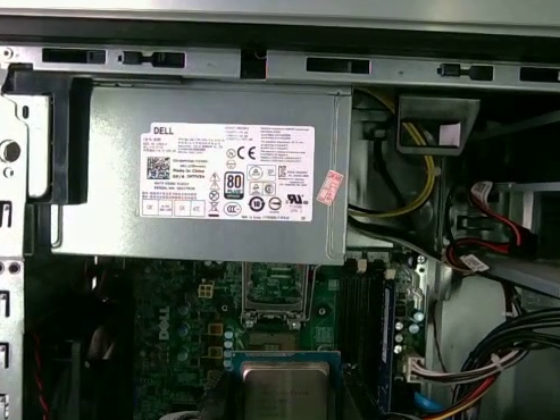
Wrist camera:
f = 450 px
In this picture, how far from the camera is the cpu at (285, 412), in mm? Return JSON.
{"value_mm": 149}
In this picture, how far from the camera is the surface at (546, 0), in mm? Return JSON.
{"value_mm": 366}
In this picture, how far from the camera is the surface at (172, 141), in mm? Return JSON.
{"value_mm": 199}
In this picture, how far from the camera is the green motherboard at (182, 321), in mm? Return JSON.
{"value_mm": 344}
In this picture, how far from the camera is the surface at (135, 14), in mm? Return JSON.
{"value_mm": 349}
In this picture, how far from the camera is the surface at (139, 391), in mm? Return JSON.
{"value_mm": 344}
